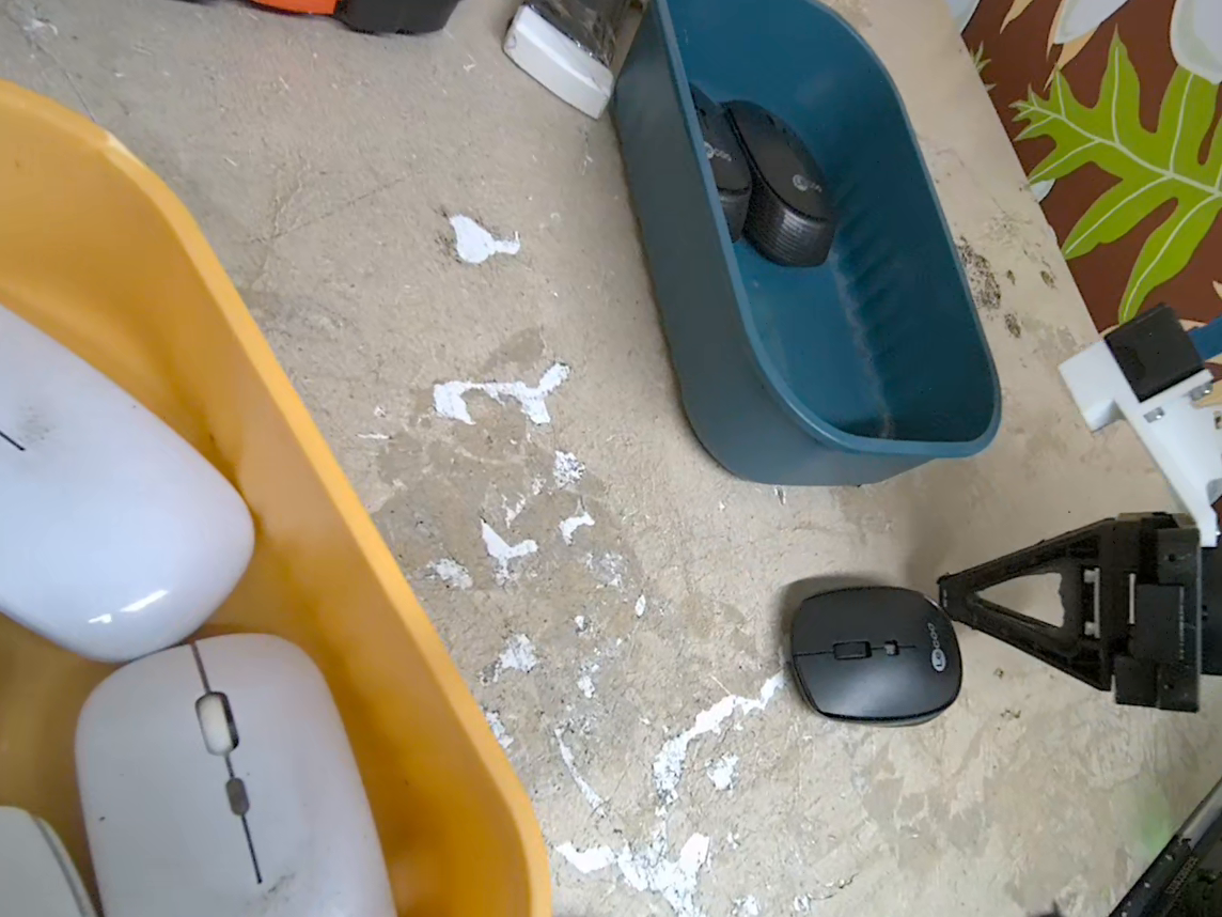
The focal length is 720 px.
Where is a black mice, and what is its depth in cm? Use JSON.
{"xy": [874, 637], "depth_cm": 31.5}
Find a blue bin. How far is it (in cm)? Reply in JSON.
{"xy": [837, 378], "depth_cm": 39.5}
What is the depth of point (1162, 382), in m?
0.285
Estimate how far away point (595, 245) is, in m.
0.333
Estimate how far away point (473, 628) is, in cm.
24.7
